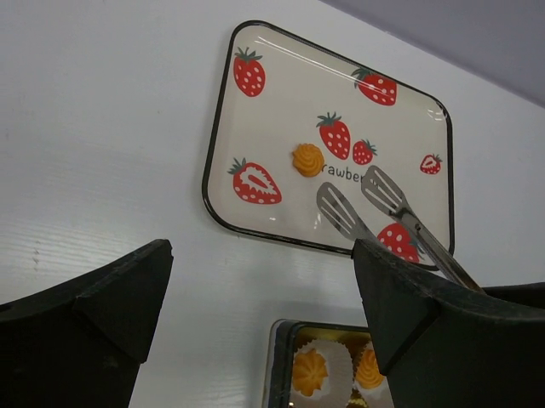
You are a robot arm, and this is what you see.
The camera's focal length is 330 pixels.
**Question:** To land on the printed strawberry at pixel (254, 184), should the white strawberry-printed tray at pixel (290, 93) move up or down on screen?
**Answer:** down

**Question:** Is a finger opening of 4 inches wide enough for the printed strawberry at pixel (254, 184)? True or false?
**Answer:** true

